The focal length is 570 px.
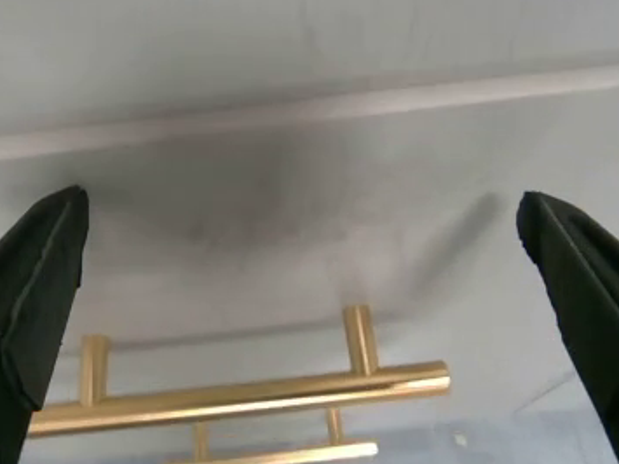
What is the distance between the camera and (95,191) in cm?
14.2

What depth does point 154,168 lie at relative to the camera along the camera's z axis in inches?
5.43

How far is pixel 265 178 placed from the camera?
14.5 centimetres

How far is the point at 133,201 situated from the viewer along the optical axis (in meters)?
0.146

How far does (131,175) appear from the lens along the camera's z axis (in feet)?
0.455

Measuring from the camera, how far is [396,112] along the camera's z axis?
13.3 centimetres

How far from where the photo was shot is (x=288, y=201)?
6.05 inches

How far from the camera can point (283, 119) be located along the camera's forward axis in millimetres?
131

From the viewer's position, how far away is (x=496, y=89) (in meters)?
0.133

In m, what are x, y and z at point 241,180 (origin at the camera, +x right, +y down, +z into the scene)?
(-0.018, -0.013, 0.145)

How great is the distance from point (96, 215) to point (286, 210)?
0.169ft

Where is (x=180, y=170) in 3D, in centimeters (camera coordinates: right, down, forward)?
(-3.2, -1.5, 14.0)

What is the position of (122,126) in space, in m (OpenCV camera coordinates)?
(-0.044, -0.025, 0.129)
